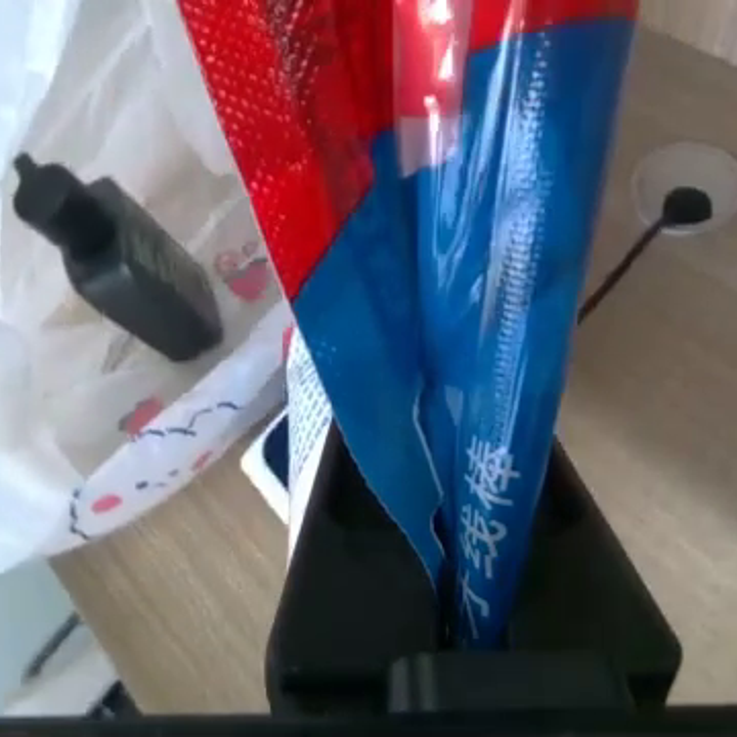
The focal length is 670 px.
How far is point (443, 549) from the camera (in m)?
0.08
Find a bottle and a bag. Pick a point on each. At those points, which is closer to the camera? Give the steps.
Bottle: pixel (140, 279), depth ≈ 33.8 cm
Bag: pixel (33, 426), depth ≈ 39.5 cm
Comparison: 33.8 < 39.5
Closer to the camera: bottle
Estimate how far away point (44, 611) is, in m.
1.24
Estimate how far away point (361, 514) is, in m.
0.09
